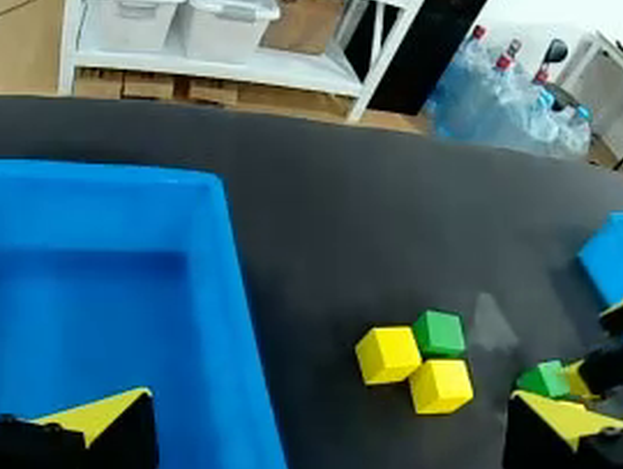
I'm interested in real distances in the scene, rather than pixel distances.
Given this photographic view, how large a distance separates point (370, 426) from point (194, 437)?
0.383 ft

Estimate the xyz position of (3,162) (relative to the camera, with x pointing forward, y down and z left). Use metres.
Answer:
(0.239, -0.040, 0.179)

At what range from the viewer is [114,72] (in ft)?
4.826

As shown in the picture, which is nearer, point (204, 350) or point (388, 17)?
point (204, 350)

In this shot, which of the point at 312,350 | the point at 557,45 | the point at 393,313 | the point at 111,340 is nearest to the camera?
the point at 111,340

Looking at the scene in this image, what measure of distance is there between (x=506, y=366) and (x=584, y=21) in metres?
2.731

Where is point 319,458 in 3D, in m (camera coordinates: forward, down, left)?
(0.278, 0.138, -0.004)

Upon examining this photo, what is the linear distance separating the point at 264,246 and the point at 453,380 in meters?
0.171

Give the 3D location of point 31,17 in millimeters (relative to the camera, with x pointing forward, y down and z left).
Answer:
(1503, -817, 1083)

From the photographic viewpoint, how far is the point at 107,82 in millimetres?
1441

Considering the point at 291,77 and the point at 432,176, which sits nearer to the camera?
the point at 432,176

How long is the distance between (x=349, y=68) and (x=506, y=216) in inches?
56.20

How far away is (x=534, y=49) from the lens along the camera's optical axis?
2400 mm

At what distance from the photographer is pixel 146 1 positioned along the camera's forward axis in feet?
4.039

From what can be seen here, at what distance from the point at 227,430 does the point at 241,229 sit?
0.545 feet

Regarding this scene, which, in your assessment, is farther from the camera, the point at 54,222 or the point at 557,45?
the point at 557,45

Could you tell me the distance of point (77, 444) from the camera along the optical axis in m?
0.071

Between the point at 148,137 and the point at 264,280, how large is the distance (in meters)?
0.164

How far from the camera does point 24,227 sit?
10.71 inches

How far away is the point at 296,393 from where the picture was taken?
30.2cm

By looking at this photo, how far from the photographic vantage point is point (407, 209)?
465 millimetres

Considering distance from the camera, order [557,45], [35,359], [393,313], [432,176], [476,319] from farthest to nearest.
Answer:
[557,45], [432,176], [476,319], [393,313], [35,359]

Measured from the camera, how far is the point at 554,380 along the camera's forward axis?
35.0cm
